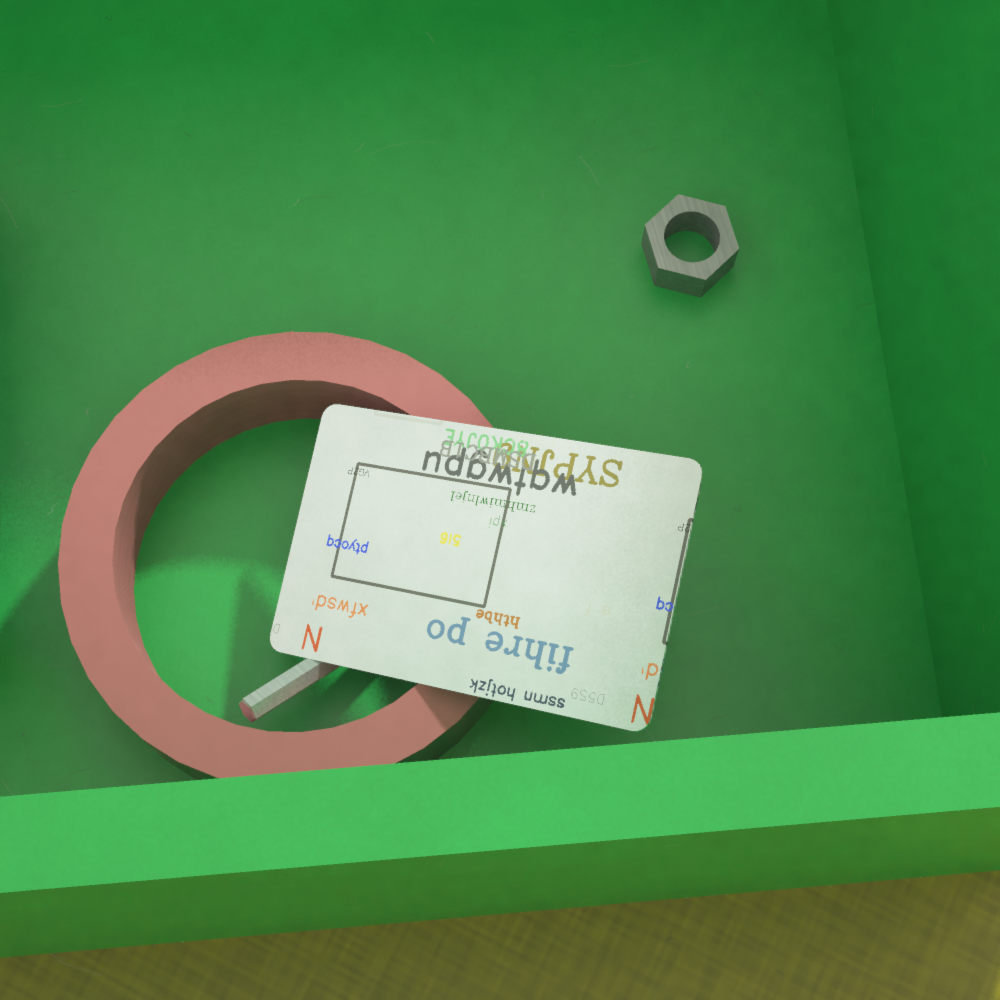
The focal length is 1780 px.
1. what depth is the nut at pixel [700, 223] at
(in cm) Roughly is fine.
I'd say 41cm.
2. Order pixel [728, 857] and the card at pixel [489, 562] by distance to the camera: which is closest?
Should be pixel [728, 857].
3. How far back from the lens is pixel [667, 45] (cm)? Roughly is fine.
I'd estimate 43cm.
4. Find which of pixel [655, 572] and pixel [327, 70] lies farther from the camera.
The farther one is pixel [327, 70].
5. Straight-line distance, the nut at pixel [700, 223] to the card at pixel [489, 562] (cm)? Roughly is fine.
Somewhere around 11cm.
